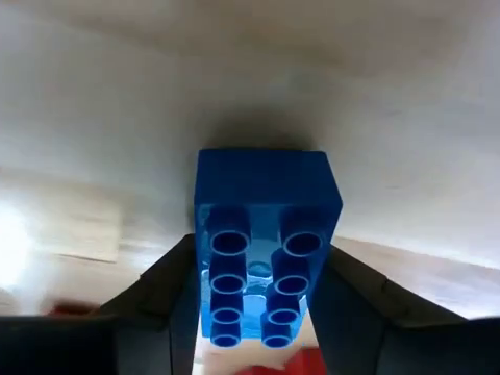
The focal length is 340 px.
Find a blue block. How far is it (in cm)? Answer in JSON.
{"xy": [268, 199], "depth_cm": 6.9}
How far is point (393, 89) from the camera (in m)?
0.08
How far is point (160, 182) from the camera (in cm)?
10.2
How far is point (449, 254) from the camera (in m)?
0.13
